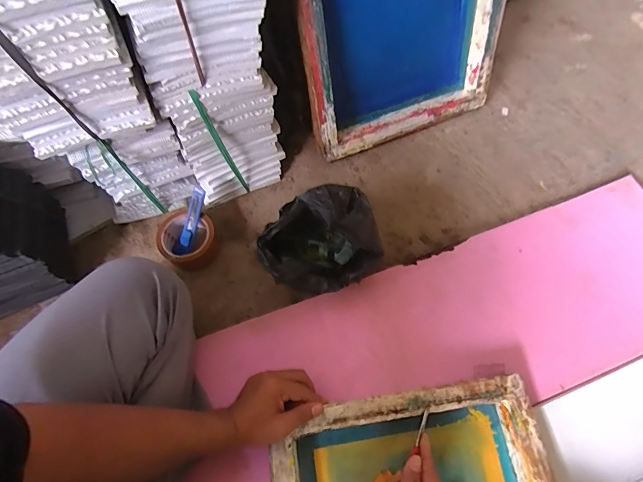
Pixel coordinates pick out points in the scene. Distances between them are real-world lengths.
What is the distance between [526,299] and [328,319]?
0.327 metres

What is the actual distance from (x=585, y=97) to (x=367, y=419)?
0.784 metres

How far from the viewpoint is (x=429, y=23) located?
0.665 m

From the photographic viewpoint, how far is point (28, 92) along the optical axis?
0.408 metres

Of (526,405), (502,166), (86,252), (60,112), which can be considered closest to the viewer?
(60,112)

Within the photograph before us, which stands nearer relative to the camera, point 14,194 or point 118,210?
point 14,194

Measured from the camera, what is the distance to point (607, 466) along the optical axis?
1.668 ft

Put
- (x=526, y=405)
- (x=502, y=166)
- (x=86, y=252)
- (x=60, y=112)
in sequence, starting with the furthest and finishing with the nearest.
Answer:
(x=502, y=166) > (x=86, y=252) > (x=526, y=405) > (x=60, y=112)

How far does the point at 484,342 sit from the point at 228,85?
547 millimetres

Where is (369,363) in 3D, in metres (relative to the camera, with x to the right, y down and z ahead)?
(0.074, 0.188, 0.568)

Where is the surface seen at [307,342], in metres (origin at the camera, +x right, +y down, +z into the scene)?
(-0.022, 0.160, 0.582)

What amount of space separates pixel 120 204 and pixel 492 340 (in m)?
0.669

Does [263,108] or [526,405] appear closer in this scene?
[526,405]

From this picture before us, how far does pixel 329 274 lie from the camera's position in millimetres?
559

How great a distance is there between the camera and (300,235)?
1.977 ft

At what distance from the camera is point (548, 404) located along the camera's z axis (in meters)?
0.546

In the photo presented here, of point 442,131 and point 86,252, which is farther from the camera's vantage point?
point 442,131

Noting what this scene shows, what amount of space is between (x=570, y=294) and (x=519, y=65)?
0.527m

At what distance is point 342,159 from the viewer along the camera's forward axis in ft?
2.414

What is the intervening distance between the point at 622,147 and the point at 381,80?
0.492m

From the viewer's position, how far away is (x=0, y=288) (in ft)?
1.776

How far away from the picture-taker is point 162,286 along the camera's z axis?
0.482m

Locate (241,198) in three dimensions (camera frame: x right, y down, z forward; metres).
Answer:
(-0.151, -0.080, 0.696)
